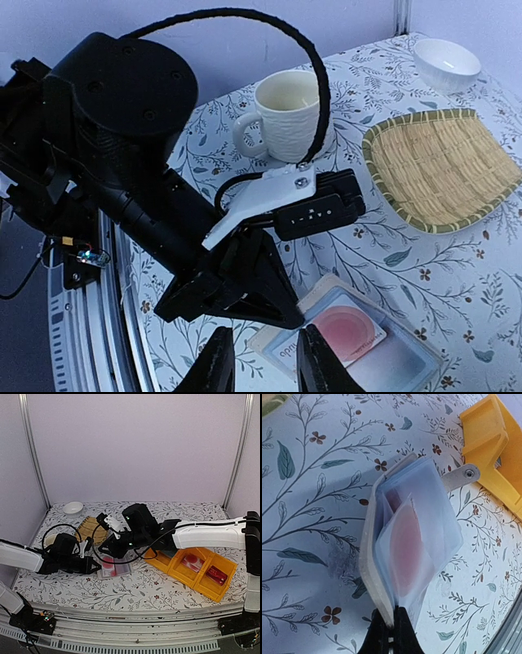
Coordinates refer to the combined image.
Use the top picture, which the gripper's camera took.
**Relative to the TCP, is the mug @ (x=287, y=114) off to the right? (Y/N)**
Y

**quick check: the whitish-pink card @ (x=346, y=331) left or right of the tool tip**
right

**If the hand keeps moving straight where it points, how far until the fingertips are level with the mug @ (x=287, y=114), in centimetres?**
24.2 centimetres

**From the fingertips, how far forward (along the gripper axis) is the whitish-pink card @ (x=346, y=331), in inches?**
2.6 inches

